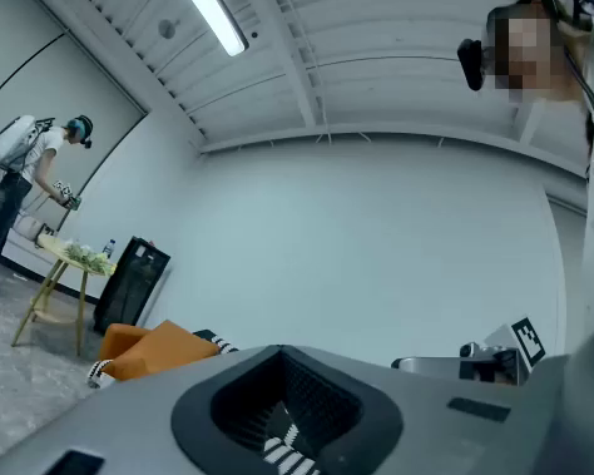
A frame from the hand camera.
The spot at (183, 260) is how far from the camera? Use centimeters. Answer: It's roughly 163.1 centimeters from the lens.
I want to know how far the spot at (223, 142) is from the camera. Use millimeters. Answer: Looks like 2267 millimeters.
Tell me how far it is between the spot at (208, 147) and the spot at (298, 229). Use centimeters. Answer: Somewhere around 205.0 centimeters.
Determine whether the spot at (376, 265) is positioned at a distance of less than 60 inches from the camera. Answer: yes
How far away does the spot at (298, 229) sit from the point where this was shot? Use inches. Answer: Around 54.6 inches.
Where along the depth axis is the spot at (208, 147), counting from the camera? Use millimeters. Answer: The depth is 2419 millimeters.
